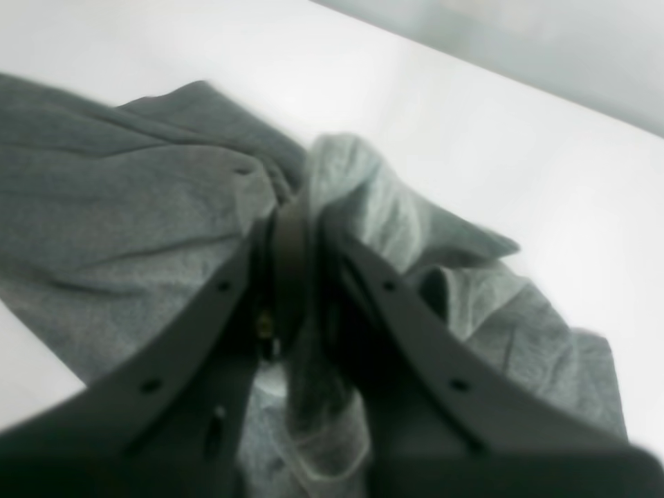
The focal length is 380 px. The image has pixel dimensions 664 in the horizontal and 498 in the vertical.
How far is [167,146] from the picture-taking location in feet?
1.022

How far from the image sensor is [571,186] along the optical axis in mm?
338

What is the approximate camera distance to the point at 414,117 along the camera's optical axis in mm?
353

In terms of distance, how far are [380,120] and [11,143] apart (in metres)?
0.326

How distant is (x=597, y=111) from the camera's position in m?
0.378

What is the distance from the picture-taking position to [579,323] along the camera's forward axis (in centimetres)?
30.4

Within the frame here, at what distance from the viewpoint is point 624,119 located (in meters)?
0.377

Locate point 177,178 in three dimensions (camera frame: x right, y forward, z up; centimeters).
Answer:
(-12.5, 29.9, 5.7)

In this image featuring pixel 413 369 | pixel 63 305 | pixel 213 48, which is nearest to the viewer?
pixel 413 369

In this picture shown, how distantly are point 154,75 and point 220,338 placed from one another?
37.8cm

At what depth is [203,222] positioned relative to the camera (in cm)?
28.7

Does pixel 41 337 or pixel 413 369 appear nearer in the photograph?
pixel 413 369

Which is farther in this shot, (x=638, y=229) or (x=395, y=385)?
(x=638, y=229)

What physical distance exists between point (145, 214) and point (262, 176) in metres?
0.096

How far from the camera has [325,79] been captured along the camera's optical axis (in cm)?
36.3

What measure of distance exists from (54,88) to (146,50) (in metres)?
0.094

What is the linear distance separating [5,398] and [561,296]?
43.9 cm

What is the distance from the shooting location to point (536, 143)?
34.9cm

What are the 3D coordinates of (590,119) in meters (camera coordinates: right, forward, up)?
(0.234, 0.359, 0.118)

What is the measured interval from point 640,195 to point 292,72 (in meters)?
0.327

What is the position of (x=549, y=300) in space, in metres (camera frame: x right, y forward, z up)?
(0.169, 0.307, -0.040)

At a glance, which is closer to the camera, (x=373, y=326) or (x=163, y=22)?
(x=373, y=326)

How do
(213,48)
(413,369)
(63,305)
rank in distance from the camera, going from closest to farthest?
(413,369) → (63,305) → (213,48)
